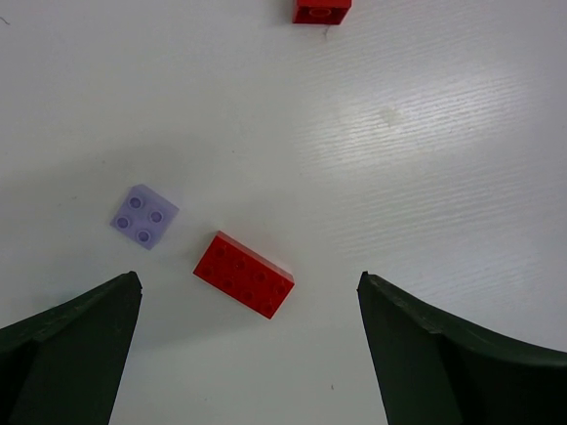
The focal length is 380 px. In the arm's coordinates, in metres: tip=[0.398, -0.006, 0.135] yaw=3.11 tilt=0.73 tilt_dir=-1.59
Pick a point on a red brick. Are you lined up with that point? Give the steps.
Red brick: pixel (243, 275)
Where the gripper would land if lowered vertically: (256, 236)
Offset right in the picture ~ -0.009 m
Offset up in the picture ~ -0.024 m
Picture right, in the arm's axes = (cos(yaw), sin(yaw)) = (cos(3.11), sin(3.11)) = (-1.000, 0.032)
Picture up, in the arm's axes = (-sin(yaw), cos(yaw)) = (-0.032, -1.000)
Move = offset right * picture right + offset up * picture up = -0.009 * (-1.000, 0.032) + (-0.024) * (-0.032, -1.000) = (0.010, 0.024) m
New position = tip + move = (0.398, -0.006) + (0.010, 0.024) = (0.408, 0.018) m
Distance to move = sqrt(0.010**2 + 0.024**2) = 0.026 m
Lined up (within 0.02 m)? 0.026 >= 0.02, so no
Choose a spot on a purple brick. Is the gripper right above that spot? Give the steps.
Purple brick: pixel (144, 216)
Where the gripper would land if lowered vertically: (256, 236)
Offset right in the picture ~ -0.074 m
Offset up in the picture ~ 0.017 m
Picture right, in the arm's axes = (cos(yaw), sin(yaw)) = (cos(3.11), sin(3.11)) = (-1.000, 0.032)
Picture up, in the arm's axes = (-sin(yaw), cos(yaw)) = (-0.032, -1.000)
Move = offset right * picture right + offset up * picture up = -0.074 * (-1.000, 0.032) + 0.017 * (-0.032, -1.000) = (0.073, -0.019) m
New position = tip + move = (0.398, -0.006) + (0.073, -0.019) = (0.471, -0.025) m
Distance to move = sqrt(0.073**2 + (-0.019)**2) = 0.075 m
Lined up (within 0.02 m)? 0.075 >= 0.02, so no
